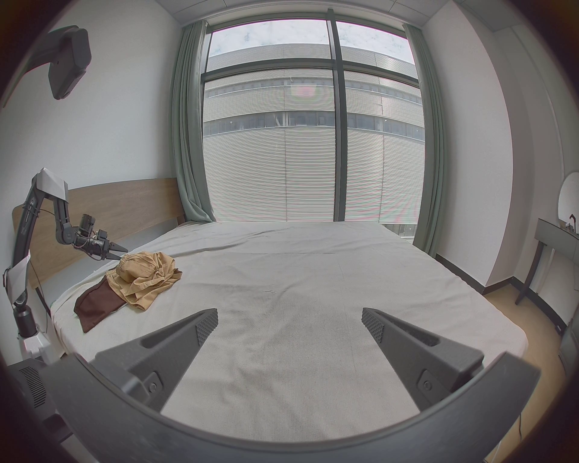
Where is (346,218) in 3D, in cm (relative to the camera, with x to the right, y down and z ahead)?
(55.1, -12.6, 146.4)

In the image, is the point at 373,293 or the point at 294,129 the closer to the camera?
the point at 373,293

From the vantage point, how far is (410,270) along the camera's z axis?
58.0 cm

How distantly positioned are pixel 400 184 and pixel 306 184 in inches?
37.74

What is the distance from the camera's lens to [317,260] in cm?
72.3

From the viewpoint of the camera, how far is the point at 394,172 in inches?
51.45

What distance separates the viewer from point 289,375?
25.0 centimetres

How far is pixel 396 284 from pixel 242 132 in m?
1.663

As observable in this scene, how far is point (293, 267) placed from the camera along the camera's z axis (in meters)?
0.671

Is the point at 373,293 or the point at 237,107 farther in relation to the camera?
the point at 237,107

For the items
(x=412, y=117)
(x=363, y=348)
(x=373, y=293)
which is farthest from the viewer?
(x=412, y=117)

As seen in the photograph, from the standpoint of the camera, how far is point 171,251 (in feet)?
2.654

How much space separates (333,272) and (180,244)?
3.161 ft

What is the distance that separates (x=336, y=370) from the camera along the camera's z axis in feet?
0.826

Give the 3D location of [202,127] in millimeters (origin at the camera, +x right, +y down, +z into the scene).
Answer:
(-864, -1038, 1252)

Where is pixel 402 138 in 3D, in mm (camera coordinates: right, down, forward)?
(1124, -923, 1201)

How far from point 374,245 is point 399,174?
0.976m

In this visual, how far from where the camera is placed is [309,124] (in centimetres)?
131.7

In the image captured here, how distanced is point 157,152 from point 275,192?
1226mm

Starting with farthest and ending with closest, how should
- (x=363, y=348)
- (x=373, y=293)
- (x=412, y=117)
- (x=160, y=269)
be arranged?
(x=412, y=117) > (x=160, y=269) > (x=373, y=293) > (x=363, y=348)

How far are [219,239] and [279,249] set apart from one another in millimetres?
450

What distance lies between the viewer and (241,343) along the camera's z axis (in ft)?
1.079

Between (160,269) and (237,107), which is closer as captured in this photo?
(160,269)
